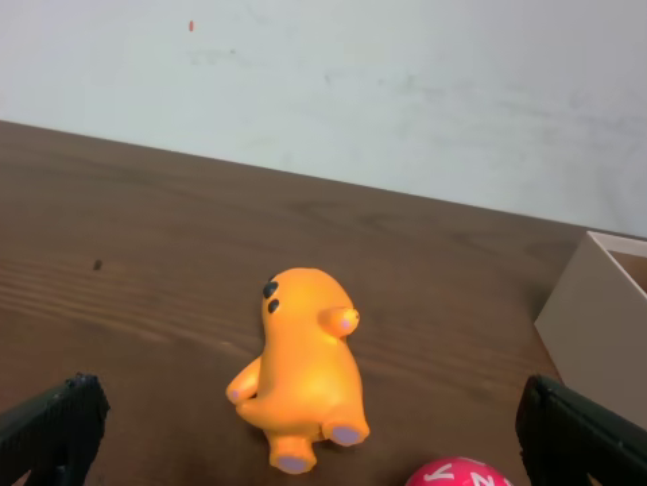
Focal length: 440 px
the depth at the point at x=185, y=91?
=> 568 mm
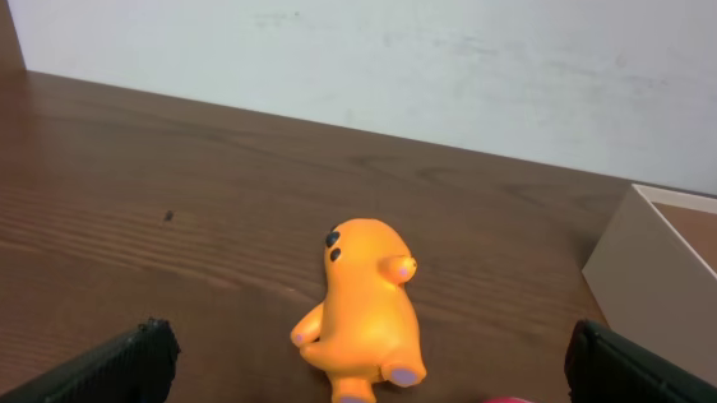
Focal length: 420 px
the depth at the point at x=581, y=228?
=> 471 mm
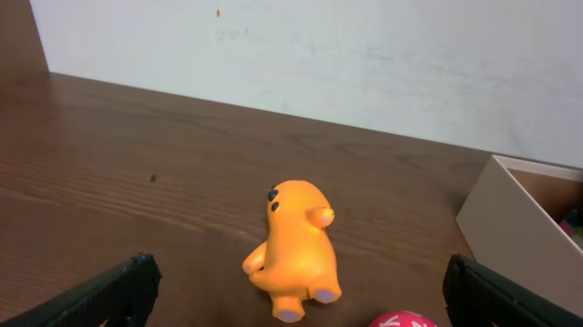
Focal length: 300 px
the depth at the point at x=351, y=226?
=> 361 mm
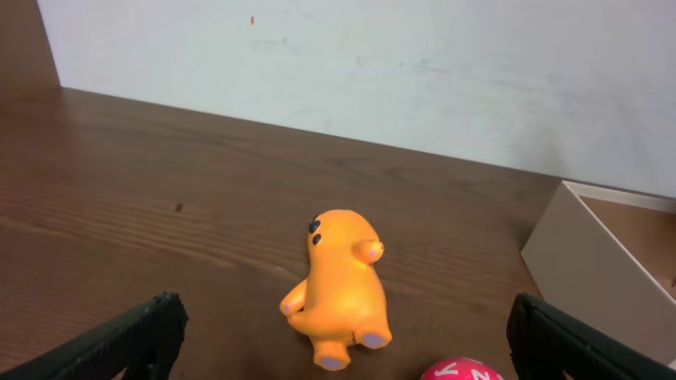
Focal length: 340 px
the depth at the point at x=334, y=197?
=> 447 mm
